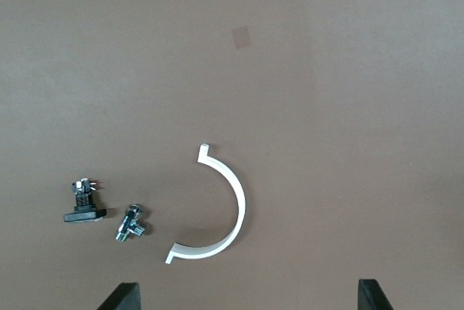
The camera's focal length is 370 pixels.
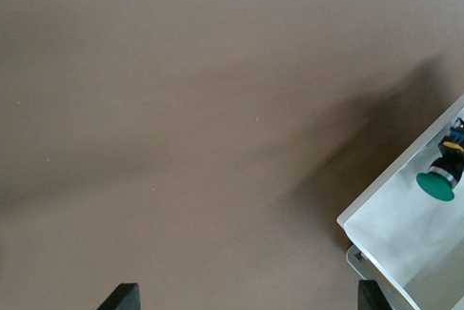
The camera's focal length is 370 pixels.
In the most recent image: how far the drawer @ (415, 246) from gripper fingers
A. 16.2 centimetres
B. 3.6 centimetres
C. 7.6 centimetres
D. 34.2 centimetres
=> D.
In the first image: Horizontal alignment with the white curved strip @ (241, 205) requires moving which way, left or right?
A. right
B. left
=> B.
